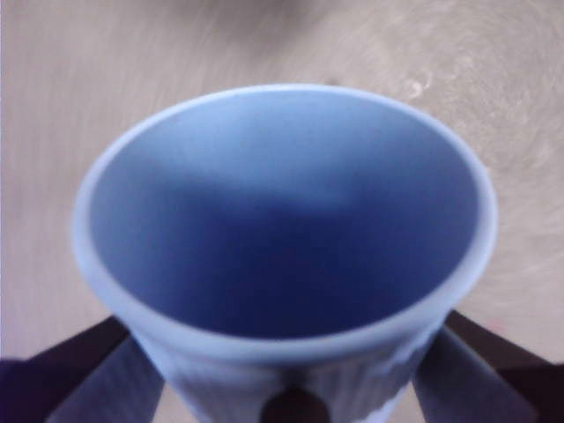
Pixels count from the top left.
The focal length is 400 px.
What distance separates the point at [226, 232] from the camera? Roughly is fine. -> ~12 cm
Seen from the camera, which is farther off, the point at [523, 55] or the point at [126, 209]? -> The point at [523, 55]
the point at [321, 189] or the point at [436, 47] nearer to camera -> The point at [321, 189]
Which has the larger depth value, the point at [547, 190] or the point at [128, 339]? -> The point at [547, 190]
